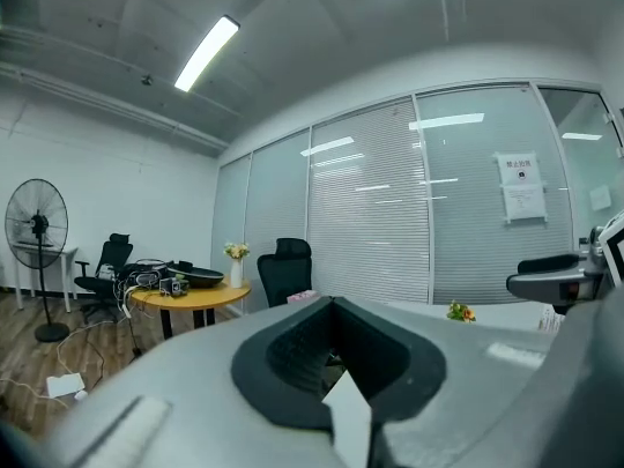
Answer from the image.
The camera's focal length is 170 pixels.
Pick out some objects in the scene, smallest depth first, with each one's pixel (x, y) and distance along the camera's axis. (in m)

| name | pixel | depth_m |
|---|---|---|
| colorful flower bouquet | [459, 312] | 0.504 |
| black round tray | [198, 277] | 0.958 |
| white flower vase | [236, 273] | 1.176 |
| colorful flower bouquet | [235, 251] | 1.182 |
| black office chair | [286, 273] | 1.294 |

